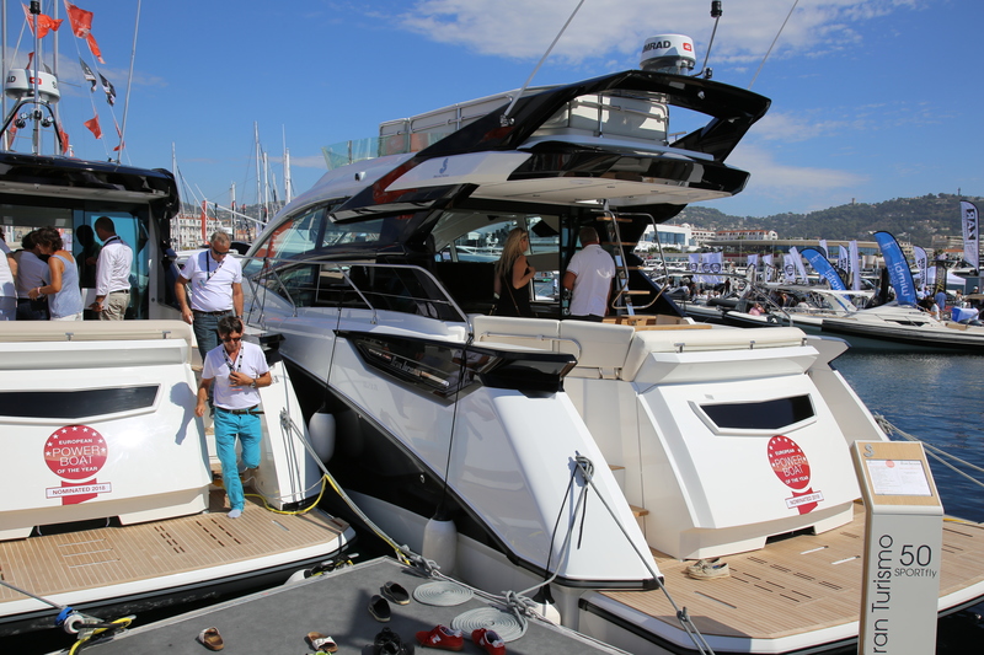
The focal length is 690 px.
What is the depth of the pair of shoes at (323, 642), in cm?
314.8
